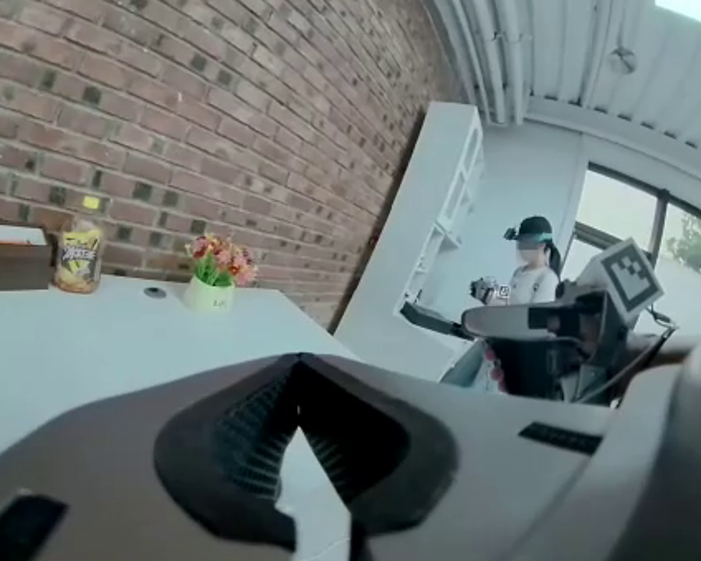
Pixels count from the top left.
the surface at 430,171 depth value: 123.3 cm.
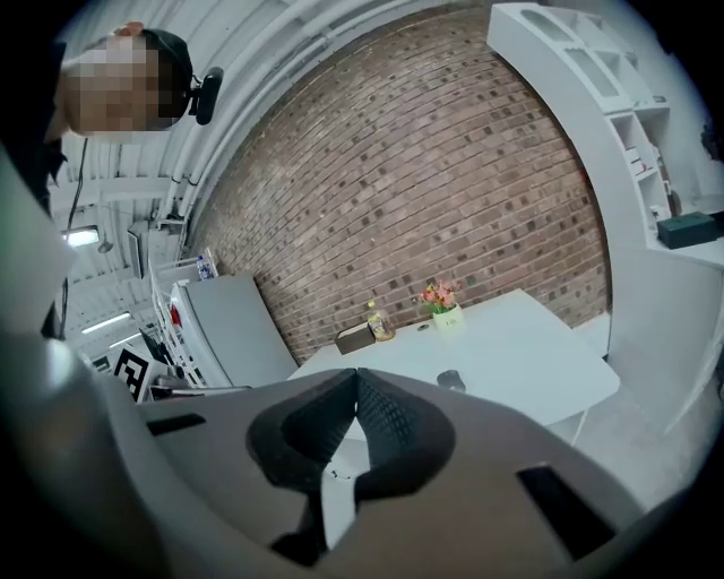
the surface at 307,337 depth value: 121.7 cm.
